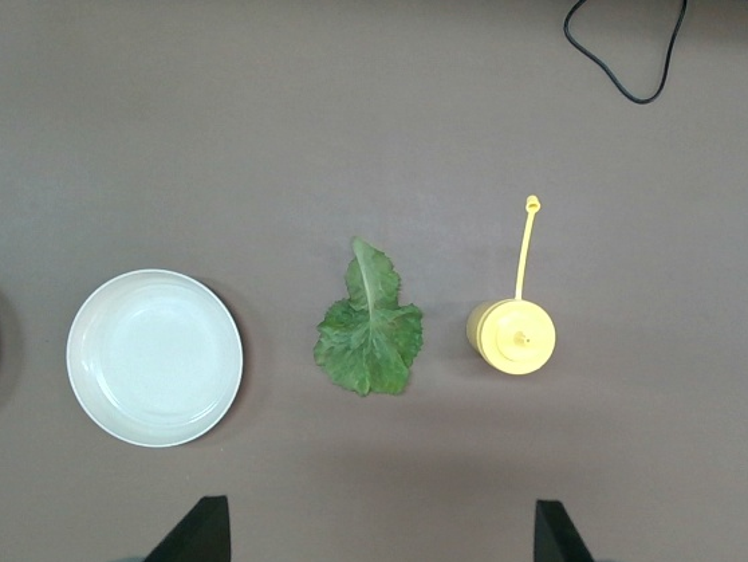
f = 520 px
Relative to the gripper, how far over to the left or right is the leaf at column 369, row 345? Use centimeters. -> The left/right gap between the gripper fingers and the leaf at column 369, row 345 measures 4.3 cm left.
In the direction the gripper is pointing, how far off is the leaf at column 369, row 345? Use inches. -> The approach-axis offset between the TCP and the leaf at column 369, row 345 is 16.4 in.
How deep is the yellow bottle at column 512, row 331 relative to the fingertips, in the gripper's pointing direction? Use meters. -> Along the tool axis, the yellow bottle at column 512, row 331 sits beyond the tool tip by 0.259 m.
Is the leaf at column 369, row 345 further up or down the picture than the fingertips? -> The leaf at column 369, row 345 is further up in the picture.
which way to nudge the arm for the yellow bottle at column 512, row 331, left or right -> Horizontally, the yellow bottle at column 512, row 331 is offset from the gripper to the right.
